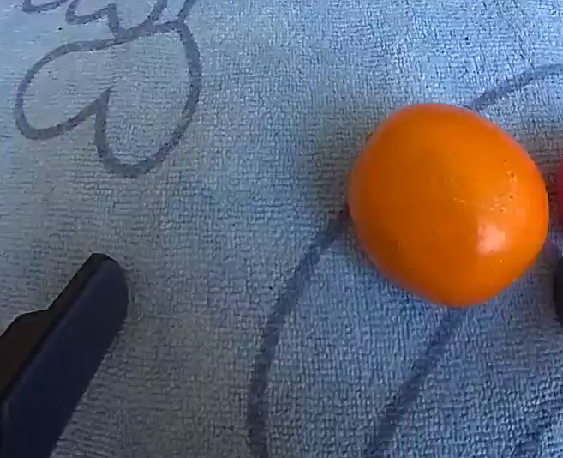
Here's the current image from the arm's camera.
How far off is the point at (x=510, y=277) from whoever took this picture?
0.092 m
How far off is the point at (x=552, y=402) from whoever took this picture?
0.097 m
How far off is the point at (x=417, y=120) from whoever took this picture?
0.097 m
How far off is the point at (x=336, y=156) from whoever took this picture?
0.126 m
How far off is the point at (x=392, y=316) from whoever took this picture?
0.111 m
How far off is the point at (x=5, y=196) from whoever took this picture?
0.133 m
